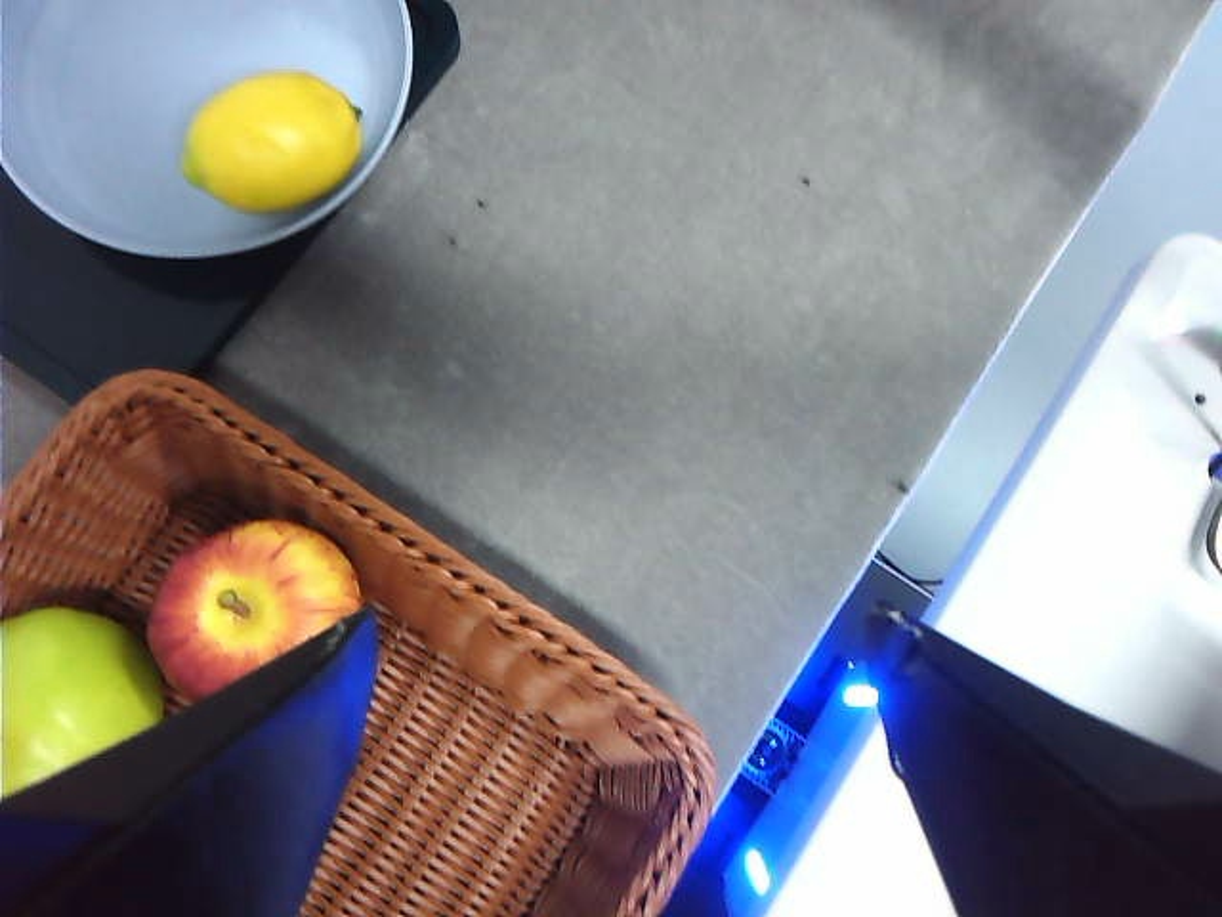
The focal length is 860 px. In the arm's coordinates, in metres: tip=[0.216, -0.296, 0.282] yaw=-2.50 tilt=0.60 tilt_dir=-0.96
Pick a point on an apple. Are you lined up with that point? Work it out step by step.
Apple: at (264, 583)
Where the gripper would land if lowered straight down: (613, 659)
Gap right in the picture: about -0.129 m
Gap up in the picture: about 0.028 m
Picture right, in the arm's axes = (cos(yaw), sin(yaw)) = (cos(-2.50), sin(-2.50)) = (-0.801, -0.598)
Picture up, in the arm's axes = (-sin(yaw), cos(yaw)) = (0.598, -0.801)
Move = gap right * picture right + gap up * picture up = -0.129 * (-0.801, -0.598) + 0.028 * (0.598, -0.801) = (0.120, 0.055) m
Target = tip + move = (0.216, -0.296) + (0.120, 0.055) = (0.336, -0.241) m
Distance to move = sqrt(0.120^2 + 0.055^2) = 0.132 m
Lined up (within 0.02 m)? 0.132 >= 0.02, so no
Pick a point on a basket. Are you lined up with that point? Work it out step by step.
Basket: at (527, 782)
Where the gripper would land if lowered straight down: (613, 659)
Gap right in the picture: about -0.009 m
Gap up in the picture: about -0.016 m
Picture right, in the arm's axes = (cos(yaw), sin(yaw)) = (cos(-2.50), sin(-2.50)) = (-0.801, -0.598)
Picture up, in the arm's axes = (-sin(yaw), cos(yaw)) = (0.598, -0.801)
Move = gap right * picture right + gap up * picture up = -0.009 * (-0.801, -0.598) + (-0.016) * (0.598, -0.801) = (-0.002, 0.018) m
Target = tip + move = (0.216, -0.296) + (-0.002, 0.018) = (0.214, -0.278) m
Distance to move = sqrt((-0.002)^2 + 0.018^2) = 0.018 m
Lined up (within 0.02 m)? 0.018 < 0.02, so yes
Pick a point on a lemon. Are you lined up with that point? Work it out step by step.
Lemon: at (273, 142)
Where the gripper would land if lowered straight down: (613, 659)
Gap right in the picture: about -0.148 m
Gap up in the picture: about 0.222 m
Picture right, in the arm's axes = (cos(yaw), sin(yaw)) = (cos(-2.50), sin(-2.50)) = (-0.801, -0.598)
Picture up, in the arm's axes = (-sin(yaw), cos(yaw)) = (0.598, -0.801)
Move = gap right * picture right + gap up * picture up = -0.148 * (-0.801, -0.598) + 0.222 * (0.598, -0.801) = (0.251, -0.089) m
Target = tip + move = (0.216, -0.296) + (0.251, -0.089) = (0.467, -0.385) m
Distance to move = sqrt(0.251^2 + (-0.089)^2) = 0.266 m
Lined up (within 0.02 m)? 0.266 >= 0.02, so no
